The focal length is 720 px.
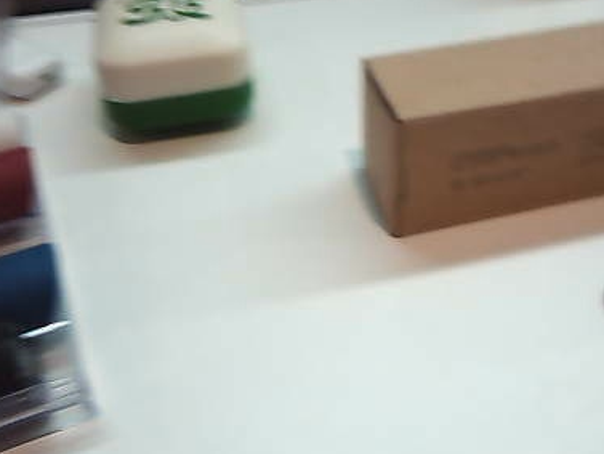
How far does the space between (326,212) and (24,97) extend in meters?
0.228

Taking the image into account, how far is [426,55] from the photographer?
365mm

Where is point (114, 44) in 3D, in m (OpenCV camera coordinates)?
(-0.102, -0.099, 0.414)

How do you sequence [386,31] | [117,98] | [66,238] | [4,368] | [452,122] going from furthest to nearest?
[386,31]
[117,98]
[66,238]
[452,122]
[4,368]

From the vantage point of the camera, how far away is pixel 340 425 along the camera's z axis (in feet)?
0.919

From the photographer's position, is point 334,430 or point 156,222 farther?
point 156,222

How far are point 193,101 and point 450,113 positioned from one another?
0.165 metres

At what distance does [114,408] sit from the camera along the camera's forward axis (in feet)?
0.972

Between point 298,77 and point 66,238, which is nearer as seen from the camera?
point 66,238

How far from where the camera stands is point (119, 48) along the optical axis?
0.411 meters

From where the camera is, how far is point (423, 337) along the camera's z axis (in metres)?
0.310

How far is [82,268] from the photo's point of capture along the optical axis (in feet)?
1.183

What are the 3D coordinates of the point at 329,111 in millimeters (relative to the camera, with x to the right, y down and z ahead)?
(17, -72, 454)

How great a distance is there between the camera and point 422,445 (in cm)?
27.0

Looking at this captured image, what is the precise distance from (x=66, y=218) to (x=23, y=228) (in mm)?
26

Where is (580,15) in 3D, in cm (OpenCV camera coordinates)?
(20.7, -15.7, 53.3)

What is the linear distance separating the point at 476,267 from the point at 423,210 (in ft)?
0.124

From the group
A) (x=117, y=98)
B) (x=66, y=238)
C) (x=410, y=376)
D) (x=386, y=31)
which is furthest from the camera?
(x=386, y=31)

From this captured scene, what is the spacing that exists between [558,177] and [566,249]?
39 millimetres

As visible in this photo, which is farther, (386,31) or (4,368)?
(386,31)

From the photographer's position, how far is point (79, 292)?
1.141 ft

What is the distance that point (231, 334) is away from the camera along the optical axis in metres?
0.321

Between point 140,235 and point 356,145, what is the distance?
133mm
